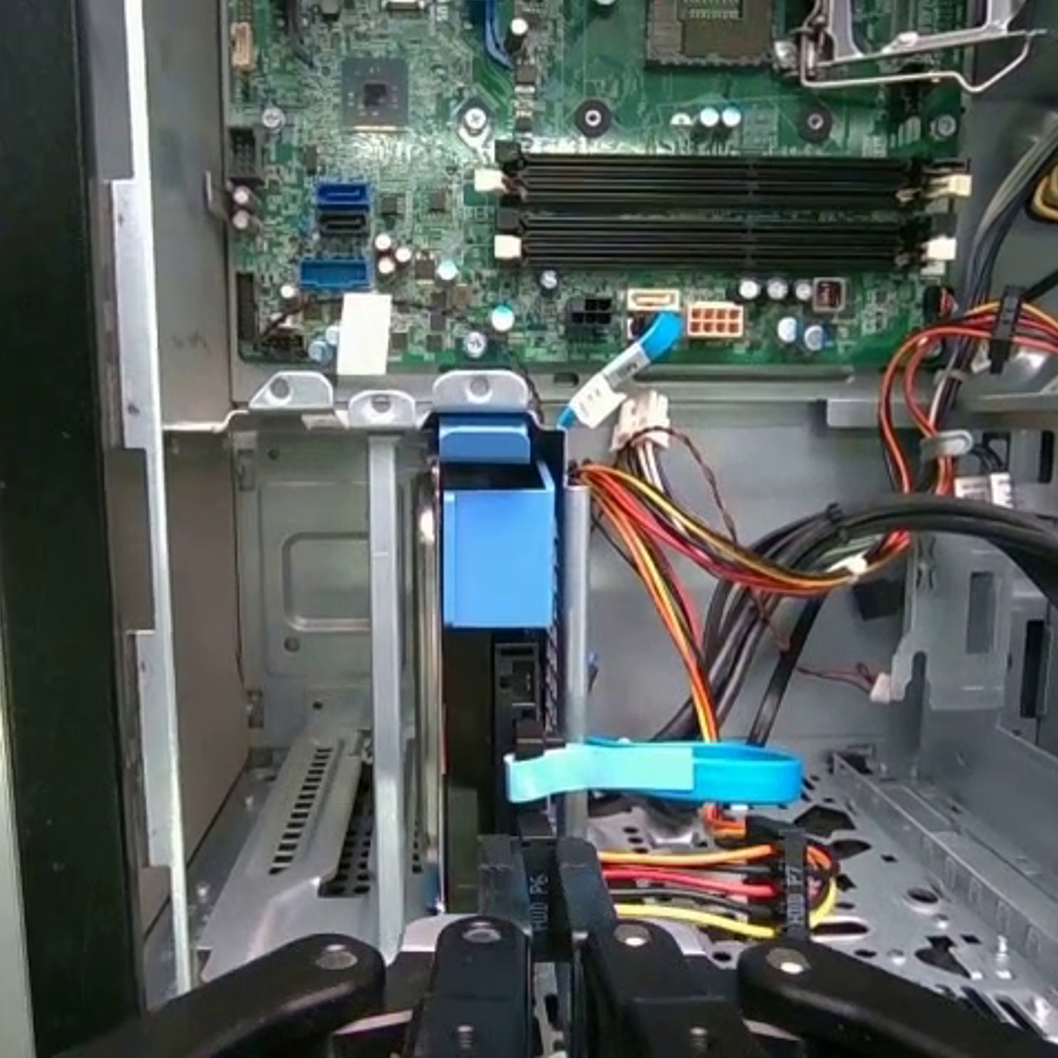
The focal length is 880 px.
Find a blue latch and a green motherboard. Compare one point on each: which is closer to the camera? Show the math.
Blue latch: at (690, 770), depth: about 16.2 cm
Green motherboard: at (371, 103), depth: about 28.6 cm
Compare the depths: 16.2 < 28.6
Answer: blue latch
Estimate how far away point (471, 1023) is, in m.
0.09
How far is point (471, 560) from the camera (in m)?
0.17
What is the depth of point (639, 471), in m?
0.30
